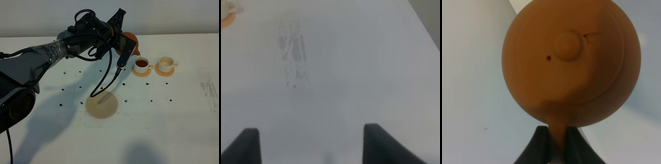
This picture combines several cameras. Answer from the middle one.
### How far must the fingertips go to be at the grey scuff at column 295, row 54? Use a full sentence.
Measured from the fingertips, the grey scuff at column 295, row 54 is 35.9 cm away.

